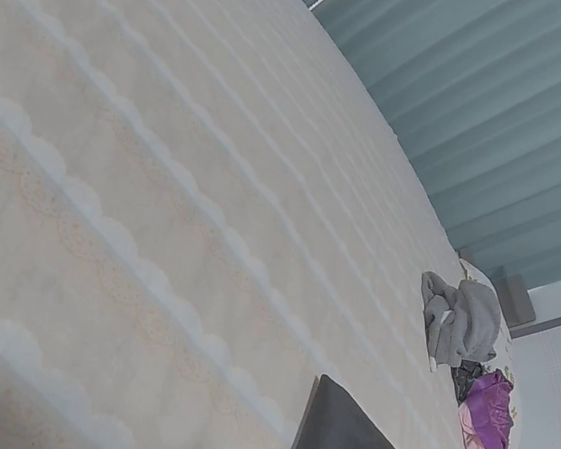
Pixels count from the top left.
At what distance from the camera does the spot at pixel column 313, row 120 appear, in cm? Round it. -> 51 centimeters from the camera.
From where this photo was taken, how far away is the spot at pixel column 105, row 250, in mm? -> Roughly 155 millimeters.
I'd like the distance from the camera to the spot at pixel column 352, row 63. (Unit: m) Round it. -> Its depth is about 1.52 meters.
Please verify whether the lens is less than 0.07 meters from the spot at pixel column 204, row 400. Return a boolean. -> False
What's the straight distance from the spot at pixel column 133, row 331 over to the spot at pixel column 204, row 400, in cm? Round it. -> I'd say 6 centimeters.
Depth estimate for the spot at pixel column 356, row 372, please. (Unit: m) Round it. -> Close to 0.31 meters.
